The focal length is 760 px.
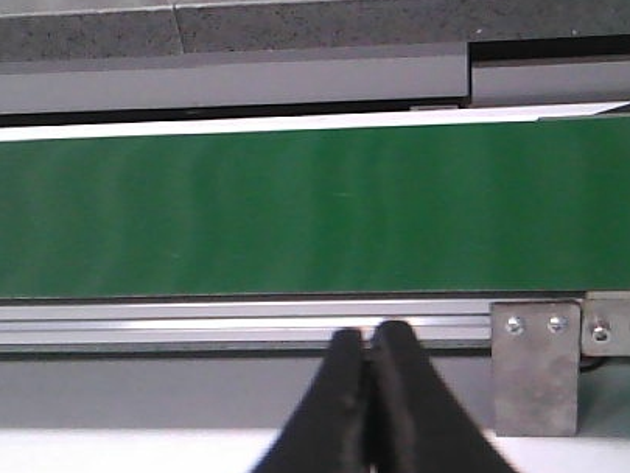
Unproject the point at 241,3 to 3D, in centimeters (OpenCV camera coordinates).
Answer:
(-5.6, -17.6, 57.4)

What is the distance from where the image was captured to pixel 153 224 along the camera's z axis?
0.369 metres

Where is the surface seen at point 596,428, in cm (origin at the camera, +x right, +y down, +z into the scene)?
(11.9, 8.1, 32.7)

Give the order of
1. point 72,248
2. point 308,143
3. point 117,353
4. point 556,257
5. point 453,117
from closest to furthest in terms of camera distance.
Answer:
point 556,257 < point 72,248 < point 117,353 < point 308,143 < point 453,117

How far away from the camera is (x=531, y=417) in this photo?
32.2 cm

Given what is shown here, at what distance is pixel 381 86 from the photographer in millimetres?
608

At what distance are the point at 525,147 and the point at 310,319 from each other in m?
0.157

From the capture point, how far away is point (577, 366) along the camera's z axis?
30.4cm

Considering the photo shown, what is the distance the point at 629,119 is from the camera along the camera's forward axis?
403 millimetres

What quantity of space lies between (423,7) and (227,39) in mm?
154

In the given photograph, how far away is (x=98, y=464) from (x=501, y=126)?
0.259 meters

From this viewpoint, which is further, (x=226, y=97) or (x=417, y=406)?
(x=226, y=97)

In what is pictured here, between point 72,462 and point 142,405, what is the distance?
0.039 meters

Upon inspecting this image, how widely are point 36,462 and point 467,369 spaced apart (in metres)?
0.196

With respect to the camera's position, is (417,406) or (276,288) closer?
(417,406)

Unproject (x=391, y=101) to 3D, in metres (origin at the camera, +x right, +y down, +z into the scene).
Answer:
(0.062, -0.110, 0.618)

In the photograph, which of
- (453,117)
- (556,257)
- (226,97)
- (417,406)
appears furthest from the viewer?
(226,97)

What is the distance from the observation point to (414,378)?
95mm

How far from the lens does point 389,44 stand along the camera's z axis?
1.888 feet

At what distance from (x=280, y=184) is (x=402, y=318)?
0.113m

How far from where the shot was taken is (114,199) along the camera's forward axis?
1.290ft

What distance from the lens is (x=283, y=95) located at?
2.048ft
